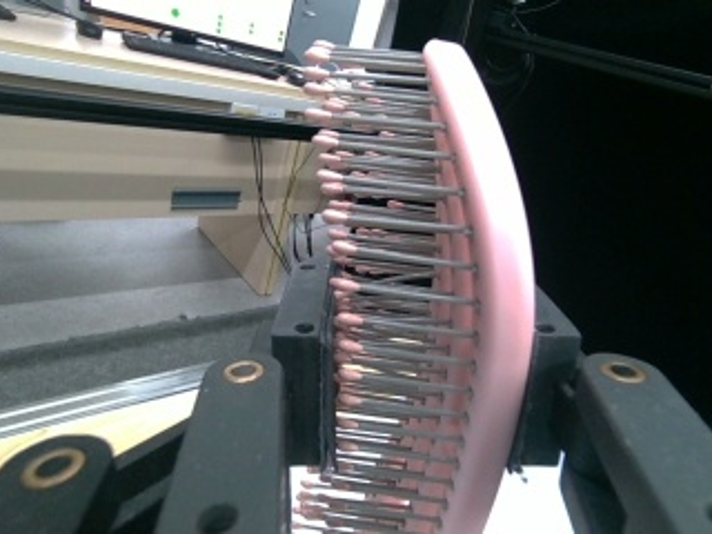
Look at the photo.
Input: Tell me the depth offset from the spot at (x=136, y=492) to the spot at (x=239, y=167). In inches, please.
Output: 55.5 inches.
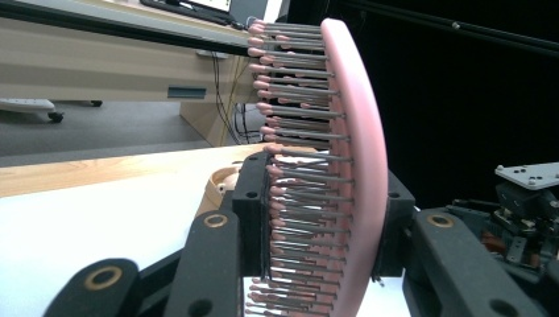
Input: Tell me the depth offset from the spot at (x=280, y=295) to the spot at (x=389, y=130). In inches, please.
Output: 49.8 inches.
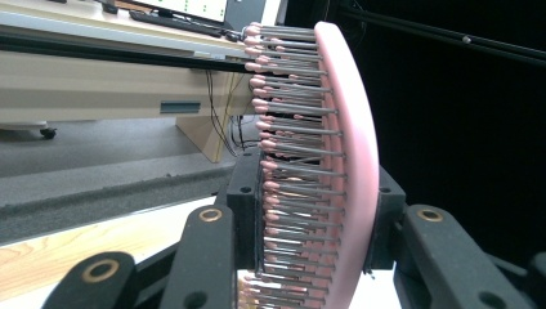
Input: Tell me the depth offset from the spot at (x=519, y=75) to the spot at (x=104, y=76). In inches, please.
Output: 12.5 inches.
